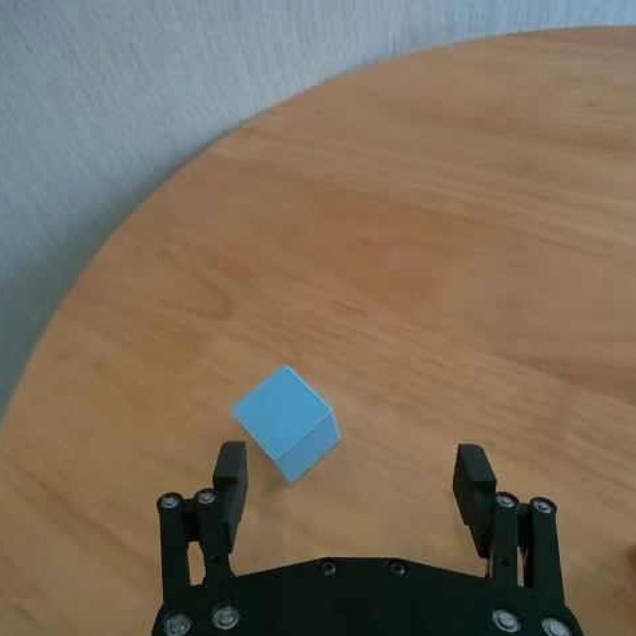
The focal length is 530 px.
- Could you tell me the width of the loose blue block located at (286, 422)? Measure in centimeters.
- About 3.1 cm across.
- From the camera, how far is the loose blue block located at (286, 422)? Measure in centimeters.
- 20.6 cm, roughly.
